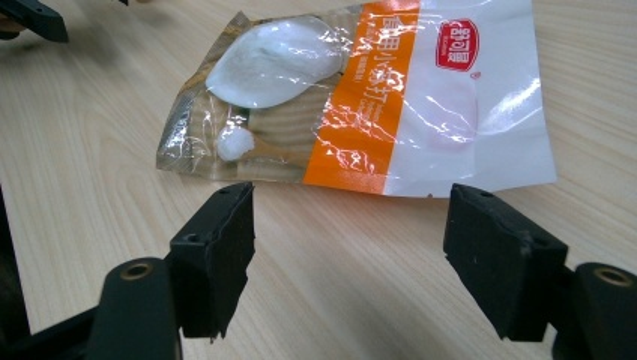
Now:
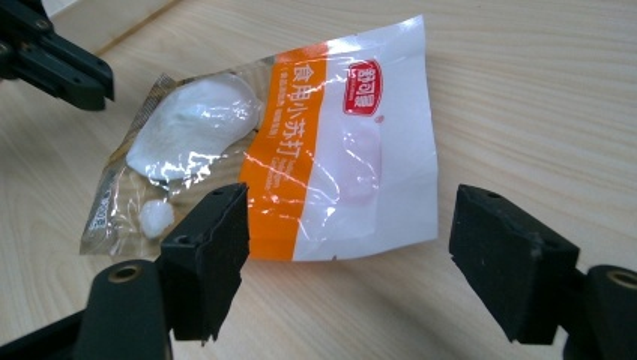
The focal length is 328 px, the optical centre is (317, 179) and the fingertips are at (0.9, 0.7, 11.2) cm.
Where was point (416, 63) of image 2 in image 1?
[522, 24]
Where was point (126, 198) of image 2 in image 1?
[202, 122]
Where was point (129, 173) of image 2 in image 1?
[210, 97]
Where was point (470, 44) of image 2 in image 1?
[568, 19]
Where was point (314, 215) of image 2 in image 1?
[405, 156]
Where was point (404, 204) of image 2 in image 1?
[508, 153]
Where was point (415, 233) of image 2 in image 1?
[523, 178]
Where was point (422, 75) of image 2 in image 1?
[529, 35]
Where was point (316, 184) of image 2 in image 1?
[407, 128]
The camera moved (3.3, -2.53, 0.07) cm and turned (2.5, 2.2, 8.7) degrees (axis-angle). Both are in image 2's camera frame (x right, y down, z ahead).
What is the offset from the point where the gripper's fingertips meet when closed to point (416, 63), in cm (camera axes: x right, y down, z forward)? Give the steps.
Same point in image 1: (522, 24)
Lens distortion: small
Corrected for the turn = (522, 24) rotated by (-2.5, -2.2, -8.7) degrees = (478, 17)
Disparity in x = 478 - 416 = 62 px
Pixels from centre = 478 - 317 = 161 px
Depth = (focal length * move right - pixels from centre * move ahead) / disparity = (328 * 3.3 - 161 * 0.07) / 62 = (1082.4 - 11.27) / 62 = 1071.13 / 62 = 17.3 cm
Right of the camera = (x - centre x) * depth / focal length = (416 - 317) * 17.3 / 328 = 5.2 cm
Down from the camera = (y - centre y) * depth / focal length = (63 - 179) * 17.3 / 328 = -6.1 cm
From the fingertips = (right, down, depth) - fingertips = (5.2, -6.1, 17.3) - (0.9, 0.7, 11.2) = (4.3, -6.8, 6.1) cm
Is that point where the fingertips would close? no
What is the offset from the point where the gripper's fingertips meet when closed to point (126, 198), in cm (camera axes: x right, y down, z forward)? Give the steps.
Same point in image 1: (202, 122)
Lens distortion: small
Corrected for the turn = (202, 122) rotated by (-2.5, -2.2, -8.7) degrees = (182, 155)
Disparity in x = 182 - 126 = 56 px
Pixels from centre = 182 - 317 = -135 px
Depth = (focal length * move right - pixels from centre * move ahead) / disparity = (328 * 3.3 - (-135) * 0.07) / 56 = (1082.4 - (-9.45)) / 56 = 1091.85 / 56 = 19.5 cm
Right of the camera = (x - centre x) * depth / focal length = (126 - 317) * 19.5 / 328 = -11.4 cm
Down from the camera = (y - centre y) * depth / focal length = (198 - 179) * 19.5 / 328 = 1.1 cm
From the fingertips = (right, down, depth) - fingertips = (-11.4, 1.1, 19.5) - (0.9, 0.7, 11.2) = (-12.3, 0.4, 8.3) cm
Is that point where the fingertips would close? no
